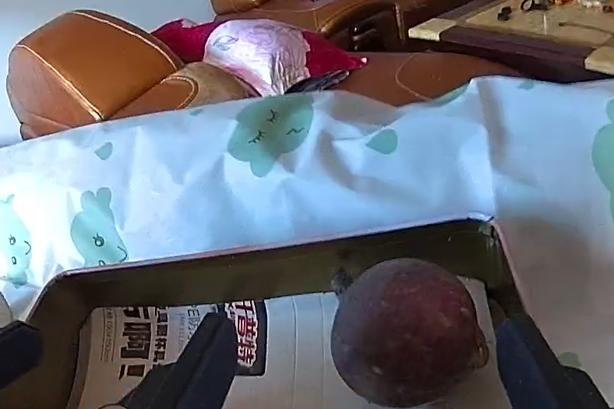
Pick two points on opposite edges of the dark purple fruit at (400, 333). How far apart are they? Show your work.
Real size ≈ 4.7 cm
Opposite edges: (331, 355), (476, 311)
Size in pixels = sqrt((476 - 331)^2 + (355 - 311)^2) = 152 px
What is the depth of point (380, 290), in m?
0.14
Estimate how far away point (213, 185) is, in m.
0.23
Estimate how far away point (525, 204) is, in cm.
18.6
